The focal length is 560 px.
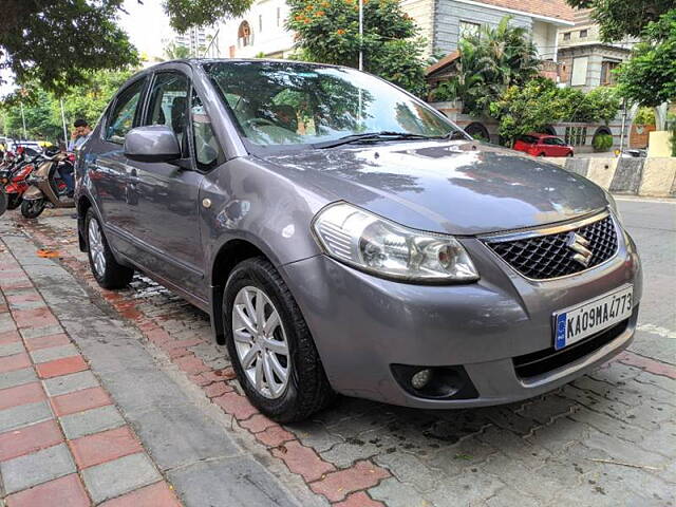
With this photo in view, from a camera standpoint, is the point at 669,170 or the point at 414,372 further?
the point at 669,170

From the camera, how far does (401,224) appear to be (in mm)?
1986

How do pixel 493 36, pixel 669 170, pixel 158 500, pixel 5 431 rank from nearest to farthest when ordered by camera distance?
pixel 158 500 < pixel 5 431 < pixel 669 170 < pixel 493 36

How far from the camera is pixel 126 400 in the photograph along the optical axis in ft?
8.79

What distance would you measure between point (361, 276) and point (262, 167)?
81cm

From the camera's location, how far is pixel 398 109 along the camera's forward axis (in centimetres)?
346

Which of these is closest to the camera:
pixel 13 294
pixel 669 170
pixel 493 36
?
pixel 13 294

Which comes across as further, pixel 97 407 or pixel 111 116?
pixel 111 116

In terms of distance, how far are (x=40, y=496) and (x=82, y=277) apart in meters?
3.52

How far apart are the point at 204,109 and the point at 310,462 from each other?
183 centimetres

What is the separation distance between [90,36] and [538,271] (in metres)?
10.9

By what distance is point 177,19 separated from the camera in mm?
11430

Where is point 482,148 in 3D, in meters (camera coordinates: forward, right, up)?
(3.04, 0.78, 0.57)

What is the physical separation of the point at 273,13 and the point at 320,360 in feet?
134

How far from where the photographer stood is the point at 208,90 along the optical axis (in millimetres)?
2949

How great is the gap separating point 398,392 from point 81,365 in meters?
1.93

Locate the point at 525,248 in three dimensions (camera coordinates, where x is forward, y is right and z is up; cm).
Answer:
(203, 68, 2)

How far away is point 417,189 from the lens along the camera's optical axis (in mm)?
2207

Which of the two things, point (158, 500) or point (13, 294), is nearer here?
point (158, 500)

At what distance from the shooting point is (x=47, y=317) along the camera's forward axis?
384 cm

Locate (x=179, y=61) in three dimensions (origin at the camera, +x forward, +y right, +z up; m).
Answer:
(3.37, -0.96, 1.15)

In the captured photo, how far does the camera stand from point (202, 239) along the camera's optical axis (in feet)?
9.19

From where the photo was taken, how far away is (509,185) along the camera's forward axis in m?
2.33
